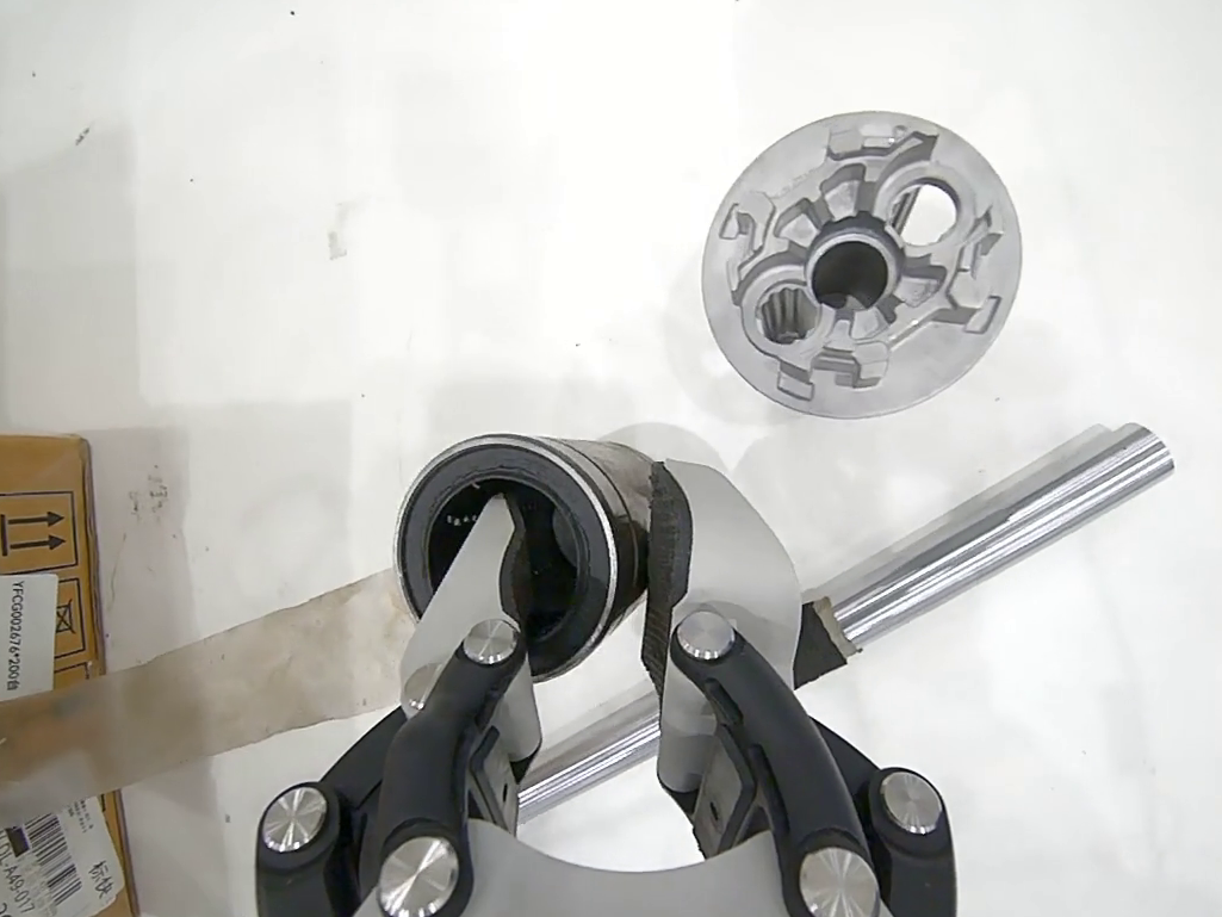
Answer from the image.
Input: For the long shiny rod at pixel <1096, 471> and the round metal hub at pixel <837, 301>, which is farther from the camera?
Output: the long shiny rod
